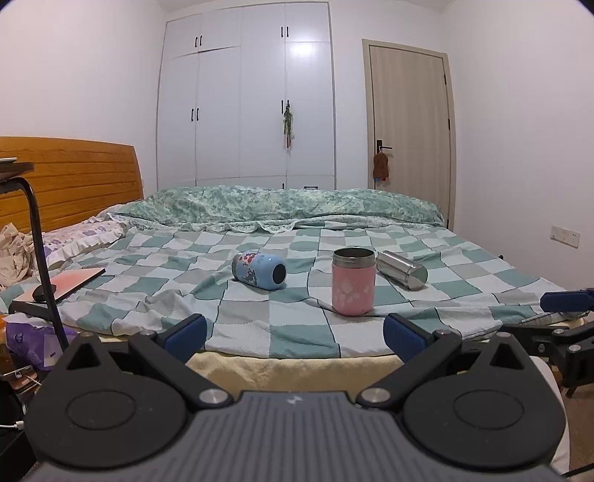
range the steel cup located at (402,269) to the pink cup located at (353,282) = 21cm
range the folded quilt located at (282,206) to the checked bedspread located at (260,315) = 92cm
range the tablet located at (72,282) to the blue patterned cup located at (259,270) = 56cm
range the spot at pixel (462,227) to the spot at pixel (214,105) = 260cm
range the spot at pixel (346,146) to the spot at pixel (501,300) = 211cm
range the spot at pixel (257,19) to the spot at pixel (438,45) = 185cm
